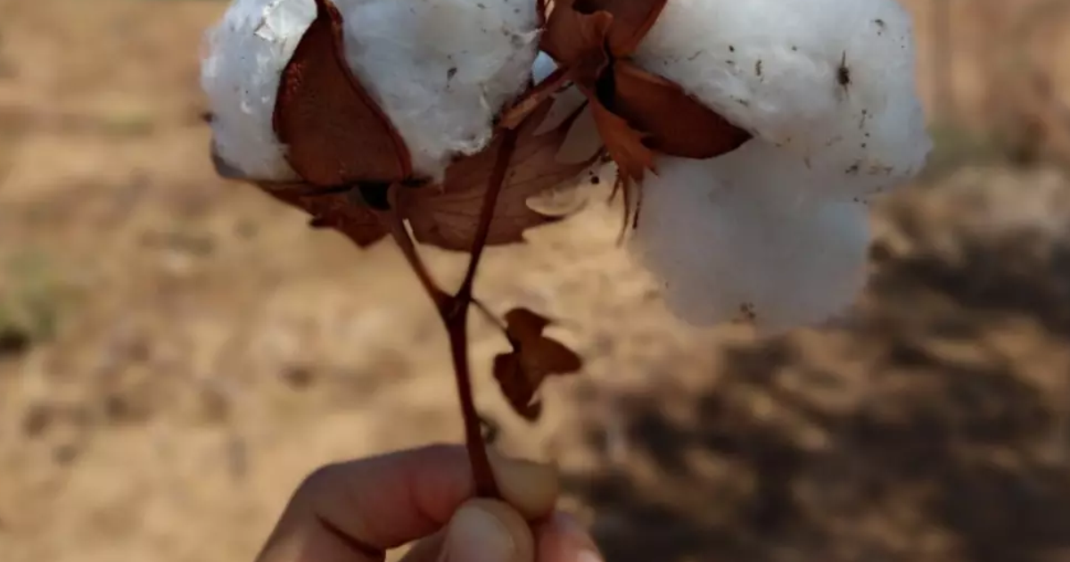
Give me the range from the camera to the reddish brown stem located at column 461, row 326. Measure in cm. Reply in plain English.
It's roughly 36.1 cm from the lens.
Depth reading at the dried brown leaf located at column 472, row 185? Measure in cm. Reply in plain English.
Its depth is about 34.0 cm.
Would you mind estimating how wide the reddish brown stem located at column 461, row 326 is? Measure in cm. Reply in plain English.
Somewhere near 0.4 cm.
